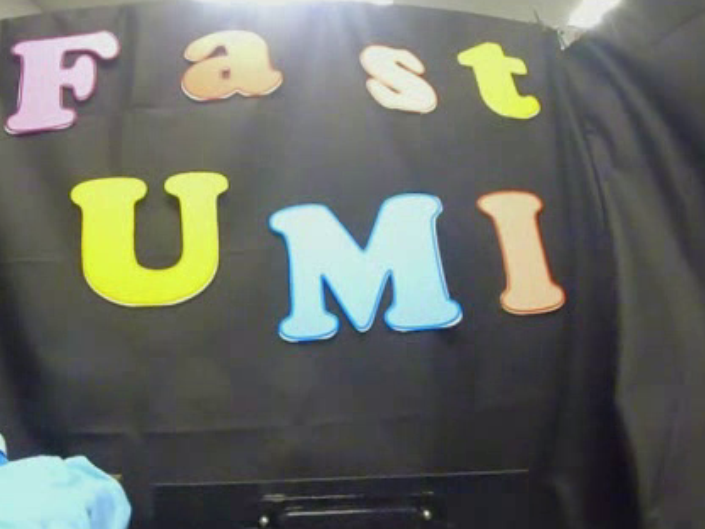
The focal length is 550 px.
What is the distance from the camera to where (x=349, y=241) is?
110.8 cm

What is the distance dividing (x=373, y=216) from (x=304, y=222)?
0.470ft

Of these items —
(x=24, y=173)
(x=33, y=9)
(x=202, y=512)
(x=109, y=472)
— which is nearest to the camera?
(x=202, y=512)

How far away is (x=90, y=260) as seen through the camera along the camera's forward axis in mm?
1032

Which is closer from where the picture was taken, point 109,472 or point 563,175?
point 109,472

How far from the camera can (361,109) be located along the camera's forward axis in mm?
1214

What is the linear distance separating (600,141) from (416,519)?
1148 mm

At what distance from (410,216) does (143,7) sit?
2.987ft

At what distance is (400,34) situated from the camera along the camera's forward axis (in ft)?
4.38

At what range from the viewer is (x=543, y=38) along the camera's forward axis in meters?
1.44

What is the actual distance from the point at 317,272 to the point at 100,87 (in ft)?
2.32

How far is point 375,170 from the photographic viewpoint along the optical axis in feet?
3.84

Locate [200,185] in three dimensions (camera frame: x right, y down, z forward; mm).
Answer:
(-305, -192, 1115)

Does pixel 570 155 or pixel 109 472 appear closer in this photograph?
pixel 109 472

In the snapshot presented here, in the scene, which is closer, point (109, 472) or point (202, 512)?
point (202, 512)

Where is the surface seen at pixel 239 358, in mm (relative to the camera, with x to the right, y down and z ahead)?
(-210, 204, 1020)

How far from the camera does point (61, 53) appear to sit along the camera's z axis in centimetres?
114.6

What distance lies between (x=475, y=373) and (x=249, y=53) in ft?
3.14

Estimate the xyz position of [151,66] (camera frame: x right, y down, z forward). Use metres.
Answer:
(-0.434, -0.556, 1.191)

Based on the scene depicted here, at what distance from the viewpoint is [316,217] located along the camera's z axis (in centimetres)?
111.4

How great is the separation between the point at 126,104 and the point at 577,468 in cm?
135.6

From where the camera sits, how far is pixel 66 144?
1.09 m

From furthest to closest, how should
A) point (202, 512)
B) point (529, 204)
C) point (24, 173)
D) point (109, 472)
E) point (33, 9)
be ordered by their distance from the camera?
1. point (33, 9)
2. point (529, 204)
3. point (24, 173)
4. point (109, 472)
5. point (202, 512)
